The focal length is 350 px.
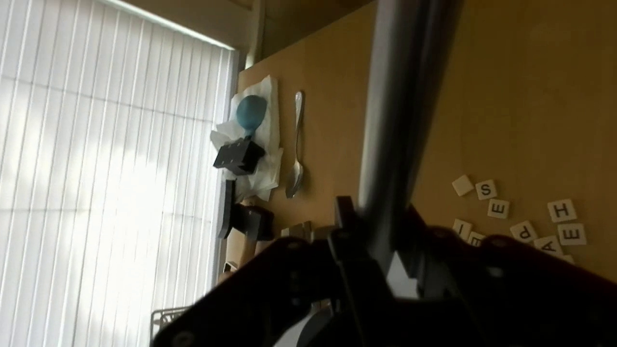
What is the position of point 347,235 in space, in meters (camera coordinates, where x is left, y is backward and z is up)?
(-0.013, -0.127, -0.021)

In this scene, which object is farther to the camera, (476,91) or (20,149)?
(20,149)

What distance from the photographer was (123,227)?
0.686 m

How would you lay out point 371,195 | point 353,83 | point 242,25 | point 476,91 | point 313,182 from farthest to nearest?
point 242,25
point 313,182
point 353,83
point 476,91
point 371,195

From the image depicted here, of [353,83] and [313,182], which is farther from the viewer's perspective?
[313,182]

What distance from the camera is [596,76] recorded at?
0.316 m

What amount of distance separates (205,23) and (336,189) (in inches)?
20.56

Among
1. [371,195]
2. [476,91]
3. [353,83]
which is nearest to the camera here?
[371,195]

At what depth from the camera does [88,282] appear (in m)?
0.647

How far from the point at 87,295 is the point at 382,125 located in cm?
72.6

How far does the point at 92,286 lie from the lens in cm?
65.0

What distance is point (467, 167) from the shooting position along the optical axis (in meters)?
0.396

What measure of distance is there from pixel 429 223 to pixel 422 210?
0.060 ft

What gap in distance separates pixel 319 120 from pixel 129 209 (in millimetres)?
415

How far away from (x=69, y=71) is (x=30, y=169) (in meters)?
0.185

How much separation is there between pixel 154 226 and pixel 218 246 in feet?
0.480

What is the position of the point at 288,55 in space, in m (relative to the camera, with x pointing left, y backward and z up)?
(0.045, -0.695, 0.238)

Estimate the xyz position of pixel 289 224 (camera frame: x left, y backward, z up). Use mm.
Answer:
(38, -626, -87)

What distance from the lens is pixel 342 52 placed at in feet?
1.896

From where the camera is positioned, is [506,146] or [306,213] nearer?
[506,146]

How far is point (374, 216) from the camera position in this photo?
133mm

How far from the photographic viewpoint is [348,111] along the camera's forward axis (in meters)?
0.552

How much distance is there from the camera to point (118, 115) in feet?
2.249
